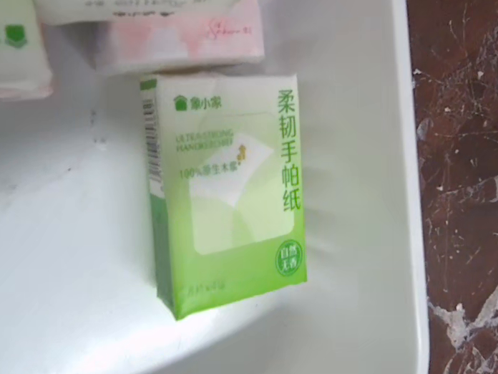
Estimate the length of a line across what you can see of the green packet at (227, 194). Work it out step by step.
Physical span ~ 7.1 cm
Edge pixels: (218, 75), (236, 300)
Span in the image = sqrt((236 - 218)**2 + (300 - 75)**2) = 226 px
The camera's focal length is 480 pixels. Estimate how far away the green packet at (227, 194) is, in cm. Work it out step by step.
Depth = focal length * physical span / span in the image = 480 * 7.1 / 226 = 15.1 cm
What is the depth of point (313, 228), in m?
0.197
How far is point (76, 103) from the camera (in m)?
0.161
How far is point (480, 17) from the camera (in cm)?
25.5
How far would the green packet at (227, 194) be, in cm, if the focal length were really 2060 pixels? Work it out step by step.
Depth = focal length * physical span / span in the image = 2060 * 7.1 / 226 = 64.7 cm
